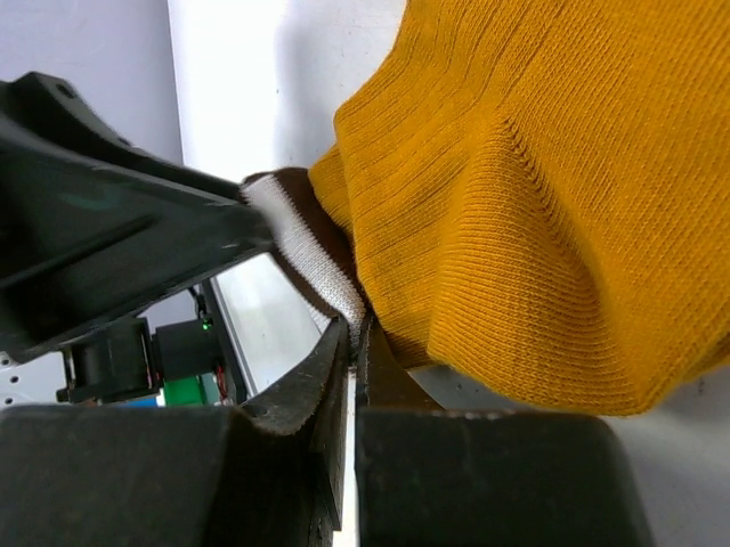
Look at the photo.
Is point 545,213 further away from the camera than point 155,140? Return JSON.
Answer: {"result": false}
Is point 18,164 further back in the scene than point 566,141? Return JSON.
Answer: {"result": true}
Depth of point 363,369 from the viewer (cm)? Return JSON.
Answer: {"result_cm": 10}
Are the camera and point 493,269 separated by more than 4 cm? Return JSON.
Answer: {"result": true}
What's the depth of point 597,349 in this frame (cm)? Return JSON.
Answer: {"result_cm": 7}
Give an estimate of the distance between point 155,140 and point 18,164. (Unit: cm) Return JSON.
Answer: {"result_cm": 56}
